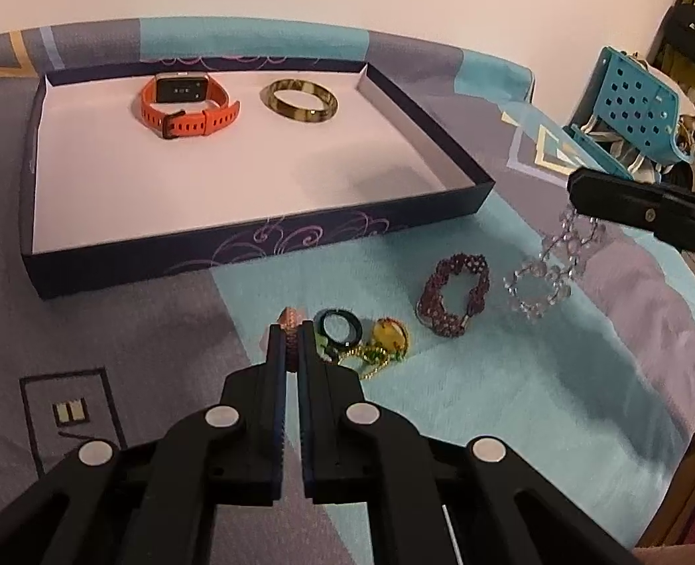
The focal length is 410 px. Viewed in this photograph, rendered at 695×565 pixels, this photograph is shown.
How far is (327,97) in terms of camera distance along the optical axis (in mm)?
334

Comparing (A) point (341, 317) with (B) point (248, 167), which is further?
(B) point (248, 167)

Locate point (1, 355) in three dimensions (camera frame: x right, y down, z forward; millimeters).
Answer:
(-146, 38, 127)

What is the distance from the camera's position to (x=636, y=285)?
32.3 centimetres

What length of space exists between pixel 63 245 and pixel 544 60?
78.8 centimetres

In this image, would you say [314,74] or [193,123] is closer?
[193,123]

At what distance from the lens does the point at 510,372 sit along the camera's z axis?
0.715ft

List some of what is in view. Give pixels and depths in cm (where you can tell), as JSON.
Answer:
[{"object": "dark blue tray", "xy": [257, 247], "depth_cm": 20.1}, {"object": "purple beaded bracelet", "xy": [455, 294]}, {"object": "olive bangle", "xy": [299, 103]}, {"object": "orange watch", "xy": [188, 106]}, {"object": "blue perforated chair", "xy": [629, 121], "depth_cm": 70.8}, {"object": "black ring", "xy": [337, 327]}]

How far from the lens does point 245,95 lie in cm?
30.6

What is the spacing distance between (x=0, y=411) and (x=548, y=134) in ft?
2.023

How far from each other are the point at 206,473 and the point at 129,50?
0.358 meters

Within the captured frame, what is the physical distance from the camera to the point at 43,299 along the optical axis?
0.495 feet

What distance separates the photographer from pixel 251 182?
0.801 ft

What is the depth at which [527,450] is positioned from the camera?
0.189 meters

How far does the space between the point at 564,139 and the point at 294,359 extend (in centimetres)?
55.3

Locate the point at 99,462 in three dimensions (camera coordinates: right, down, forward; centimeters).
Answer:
(-4.5, 3.6, 6.1)

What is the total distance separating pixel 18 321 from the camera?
139 millimetres

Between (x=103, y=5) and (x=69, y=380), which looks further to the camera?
(x=103, y=5)
